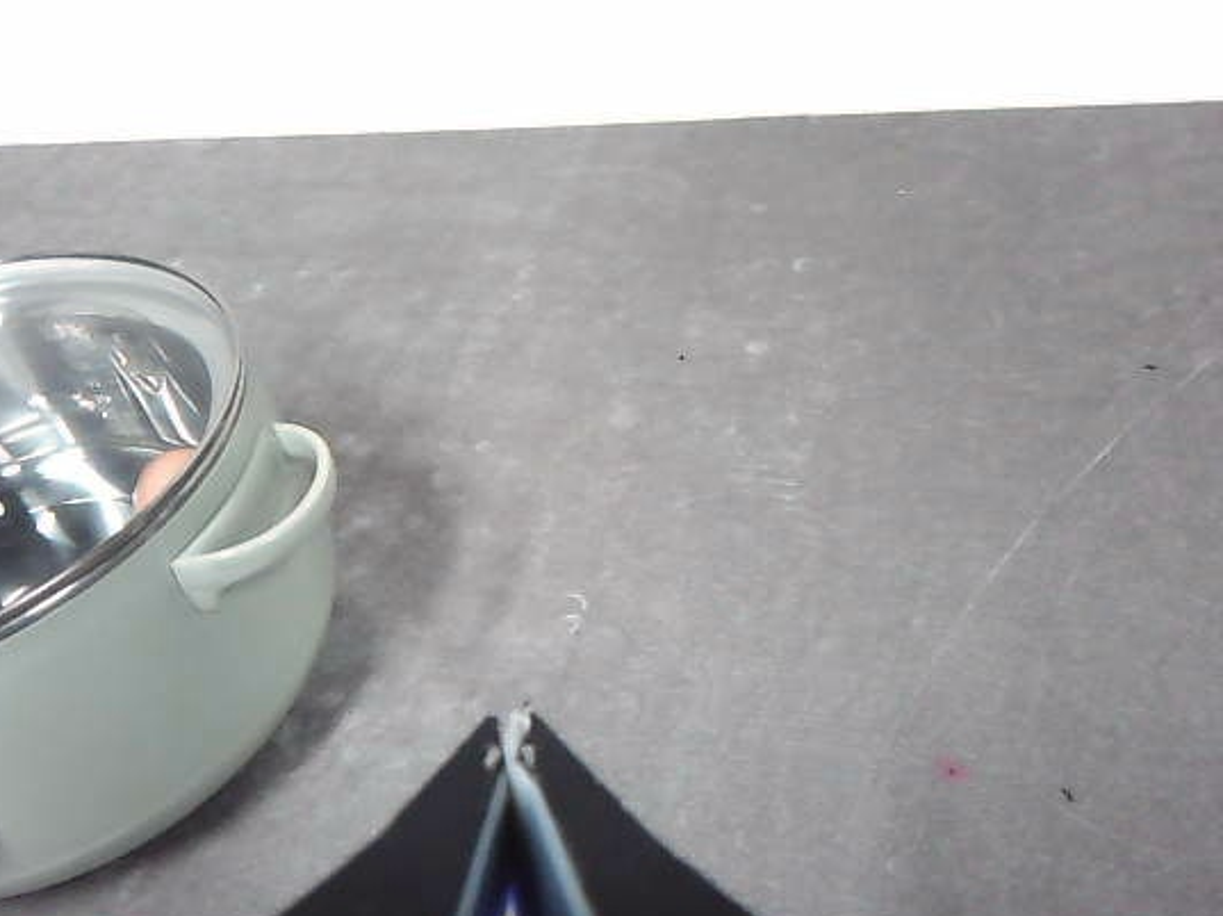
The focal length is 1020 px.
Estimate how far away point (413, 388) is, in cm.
57.6
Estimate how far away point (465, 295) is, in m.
0.634
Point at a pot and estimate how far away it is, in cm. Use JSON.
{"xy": [110, 709], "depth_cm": 32.7}
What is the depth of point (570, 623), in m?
0.442
